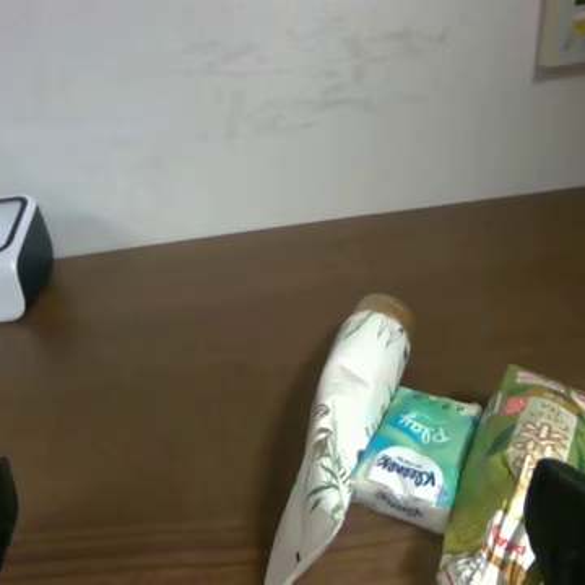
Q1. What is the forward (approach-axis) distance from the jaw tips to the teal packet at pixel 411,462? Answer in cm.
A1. 13.5cm ahead.

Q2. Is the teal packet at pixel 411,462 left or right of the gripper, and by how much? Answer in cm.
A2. Just about 7.2cm to the right.

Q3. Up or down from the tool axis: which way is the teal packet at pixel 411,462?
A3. It's down in the gripper's frame.

